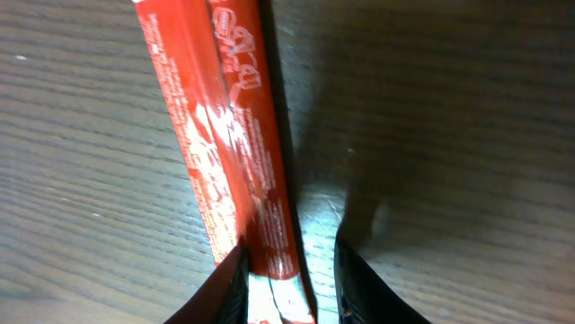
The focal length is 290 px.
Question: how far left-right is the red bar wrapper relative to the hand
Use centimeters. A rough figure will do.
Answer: 2 left

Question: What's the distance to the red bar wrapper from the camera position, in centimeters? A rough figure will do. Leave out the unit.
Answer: 7

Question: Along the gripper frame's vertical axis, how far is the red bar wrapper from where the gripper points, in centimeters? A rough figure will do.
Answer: 7 up

